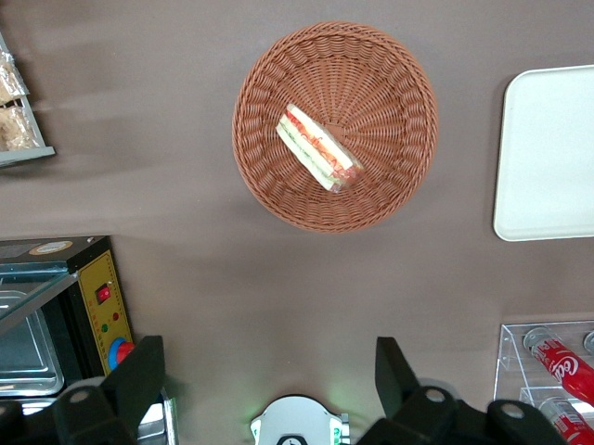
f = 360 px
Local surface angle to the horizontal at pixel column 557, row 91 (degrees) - 1°
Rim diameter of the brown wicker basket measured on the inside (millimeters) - 274 millimetres
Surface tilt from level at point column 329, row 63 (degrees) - 2°
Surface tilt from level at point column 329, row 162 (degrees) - 38°
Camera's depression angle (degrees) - 72°
